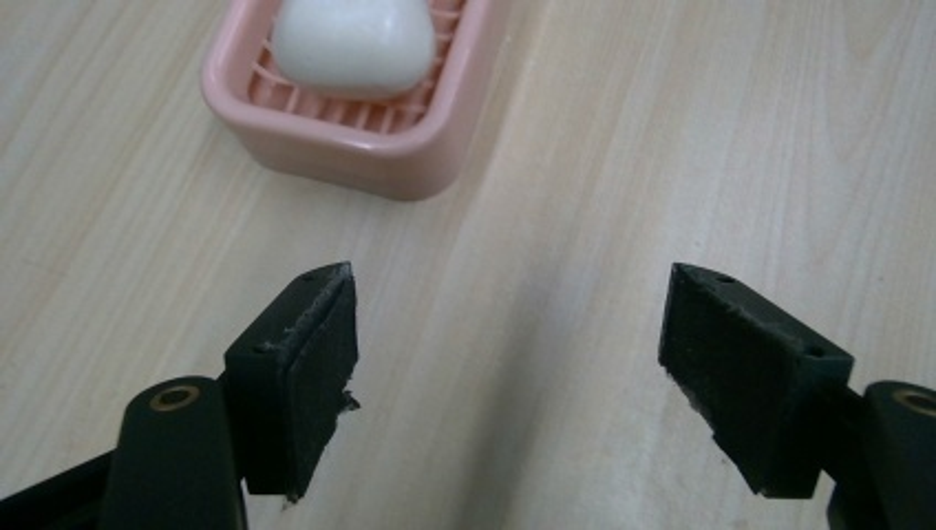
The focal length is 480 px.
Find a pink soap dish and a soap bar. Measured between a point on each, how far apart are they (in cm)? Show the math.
Pink soap dish: at (385, 149), depth ≈ 14.4 cm
Soap bar: at (352, 45), depth ≈ 13.8 cm
Difference in the image plane ≈ 3.0 cm
Depth difference = 14.4 - 13.8 = 0.6 cm
Total distance = √(difference in the image plane² + depth difference²) = √(3.0² + 0.6²) = 3.1 cm
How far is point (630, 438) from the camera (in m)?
0.151
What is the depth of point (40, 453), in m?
0.158
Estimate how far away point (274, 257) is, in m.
0.170
